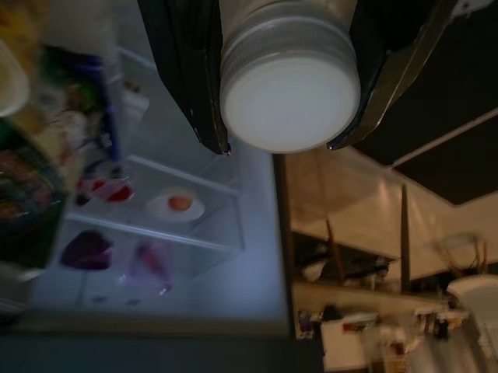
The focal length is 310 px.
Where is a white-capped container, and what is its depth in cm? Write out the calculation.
Position in the image: (289, 96)
Opposite edges: (222, 76), (357, 76)
Apparent size = 357 - 222 = 135 px
Physical size ≈ 3.0 cm
Distance = focal length × physical size / apparent size = 310 × 3.0 / 135 = 6.9 cm
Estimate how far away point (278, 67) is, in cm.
6.5
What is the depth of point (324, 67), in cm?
6.5
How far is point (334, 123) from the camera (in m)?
0.077
